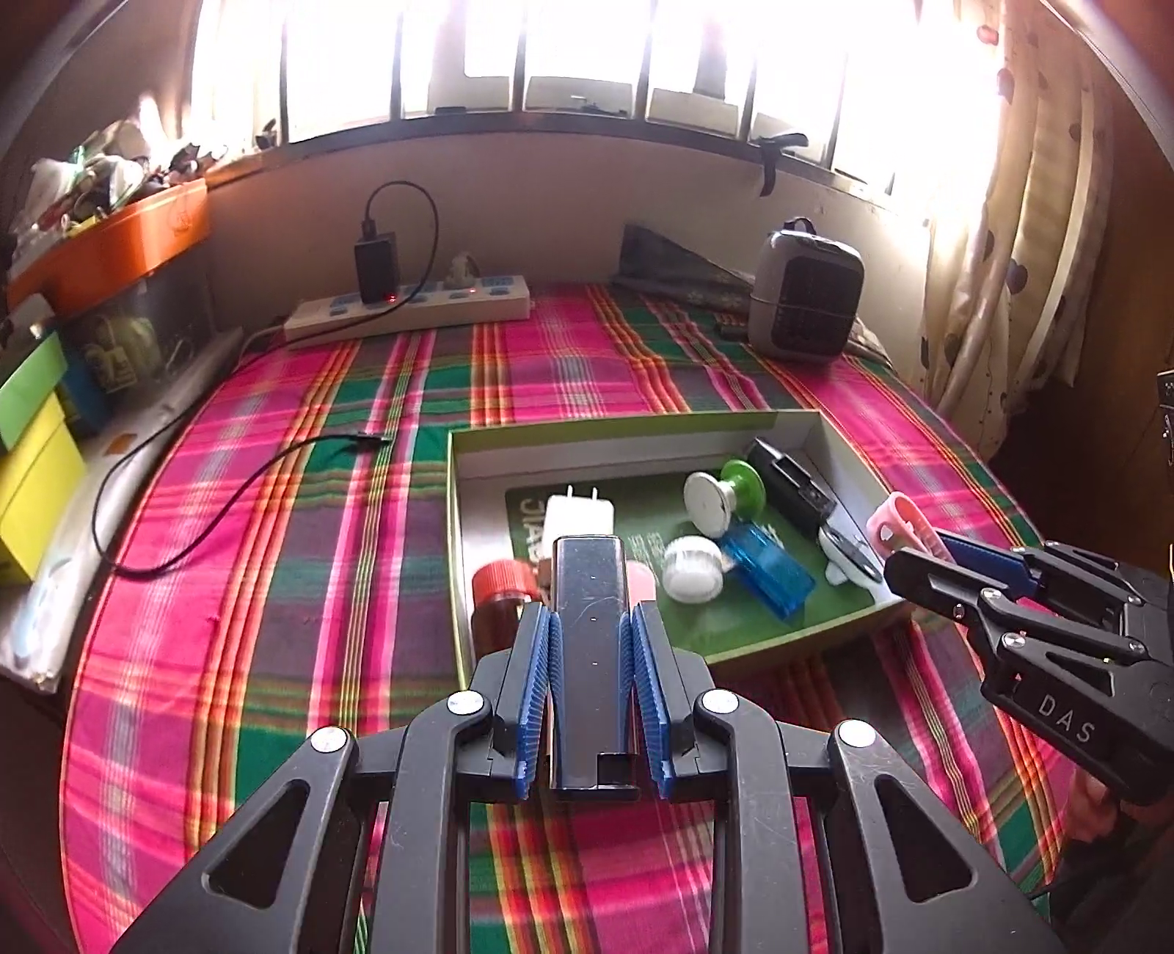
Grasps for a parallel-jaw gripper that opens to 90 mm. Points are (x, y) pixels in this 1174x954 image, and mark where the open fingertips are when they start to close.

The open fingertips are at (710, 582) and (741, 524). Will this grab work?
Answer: No

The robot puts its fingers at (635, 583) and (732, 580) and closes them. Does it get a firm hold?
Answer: Yes

